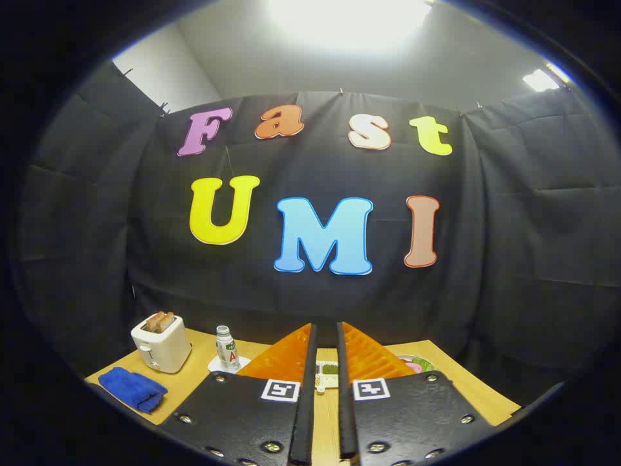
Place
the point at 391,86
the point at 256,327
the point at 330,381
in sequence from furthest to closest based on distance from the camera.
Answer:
1. the point at 391,86
2. the point at 256,327
3. the point at 330,381

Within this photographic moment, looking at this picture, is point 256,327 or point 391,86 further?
point 391,86

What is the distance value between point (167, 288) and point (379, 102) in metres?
1.277

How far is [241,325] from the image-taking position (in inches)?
25.86

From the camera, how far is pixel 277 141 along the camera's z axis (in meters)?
0.698

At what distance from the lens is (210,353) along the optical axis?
20.51 inches

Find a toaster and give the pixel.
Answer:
(160, 342)

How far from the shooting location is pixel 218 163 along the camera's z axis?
68.7cm

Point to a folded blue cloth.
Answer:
(132, 387)

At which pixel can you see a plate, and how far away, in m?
[418,364], 0.477 m

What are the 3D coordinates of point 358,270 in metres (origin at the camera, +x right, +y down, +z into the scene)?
(0.159, 0.142, 0.670)

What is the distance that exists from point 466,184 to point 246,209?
2.992 ft

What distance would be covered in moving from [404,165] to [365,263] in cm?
45.2

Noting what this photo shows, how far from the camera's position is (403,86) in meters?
0.830

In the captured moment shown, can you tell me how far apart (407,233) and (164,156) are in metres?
1.069

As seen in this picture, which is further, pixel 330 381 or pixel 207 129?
pixel 207 129

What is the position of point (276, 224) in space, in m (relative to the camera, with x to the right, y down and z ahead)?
(-0.112, -0.030, 0.679)

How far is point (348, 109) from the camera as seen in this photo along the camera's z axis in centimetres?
71.8

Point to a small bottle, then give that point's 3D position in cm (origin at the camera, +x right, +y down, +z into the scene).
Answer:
(225,348), at (-21.9, 32.3, 40.6)

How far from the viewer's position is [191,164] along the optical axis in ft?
2.240

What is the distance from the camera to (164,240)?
0.664m
